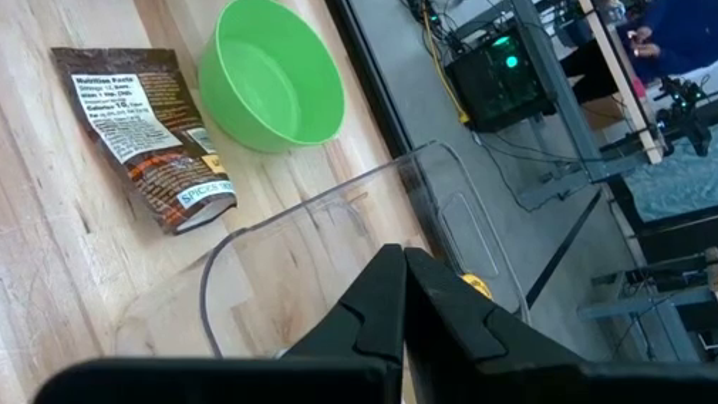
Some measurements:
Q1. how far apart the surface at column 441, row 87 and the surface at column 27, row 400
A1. 2840 mm.

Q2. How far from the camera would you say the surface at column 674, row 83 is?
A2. 2884 mm.

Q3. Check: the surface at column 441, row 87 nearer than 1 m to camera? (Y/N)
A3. N.

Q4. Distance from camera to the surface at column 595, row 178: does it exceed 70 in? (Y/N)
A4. Y.

